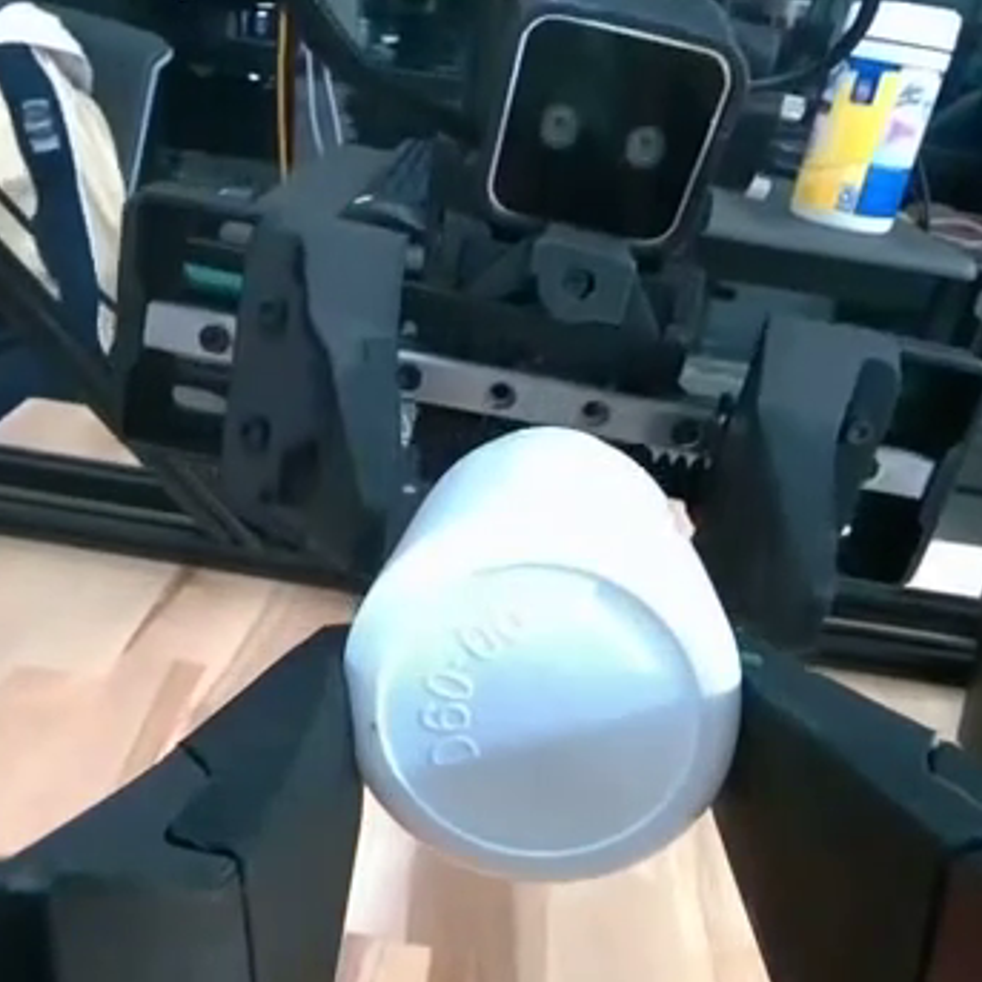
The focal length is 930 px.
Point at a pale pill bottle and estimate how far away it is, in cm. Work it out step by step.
Location: (542, 645)
Opposite edges: (359, 753), (707, 579)
Size in the image = √((707 - 359)² + (753 - 579)²) = 389 px
Physical size ≈ 3.7 cm
Depth = focal length · physical size / size in the image = 930 · 3.7 / 389 = 8.8 cm
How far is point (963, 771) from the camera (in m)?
0.069
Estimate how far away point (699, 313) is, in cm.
20.0
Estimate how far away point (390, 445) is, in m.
0.136
